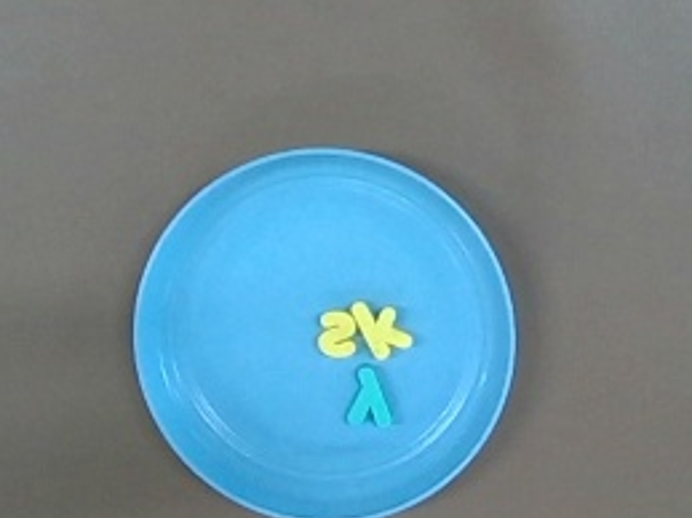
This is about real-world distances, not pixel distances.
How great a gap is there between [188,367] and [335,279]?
0.093 meters

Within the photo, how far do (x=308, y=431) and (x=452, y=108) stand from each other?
0.620ft

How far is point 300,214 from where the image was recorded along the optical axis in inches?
21.51

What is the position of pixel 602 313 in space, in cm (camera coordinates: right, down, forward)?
(13.5, 2.8, 54.8)

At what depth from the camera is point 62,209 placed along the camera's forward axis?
56.1 cm

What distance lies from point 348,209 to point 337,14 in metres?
0.102

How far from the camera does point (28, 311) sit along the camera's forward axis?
0.570 metres

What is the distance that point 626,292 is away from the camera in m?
0.546

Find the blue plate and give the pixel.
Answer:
(239, 433)

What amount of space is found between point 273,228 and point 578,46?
0.184 m

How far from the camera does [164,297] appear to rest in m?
0.548

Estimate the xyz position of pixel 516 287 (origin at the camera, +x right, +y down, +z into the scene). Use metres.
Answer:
(0.090, 0.014, 0.549)

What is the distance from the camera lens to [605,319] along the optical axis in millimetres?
548

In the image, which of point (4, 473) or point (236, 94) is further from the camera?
point (4, 473)

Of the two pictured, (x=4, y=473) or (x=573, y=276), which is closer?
(x=573, y=276)

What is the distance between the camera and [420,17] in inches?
20.97

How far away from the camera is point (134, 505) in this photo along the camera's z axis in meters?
0.582
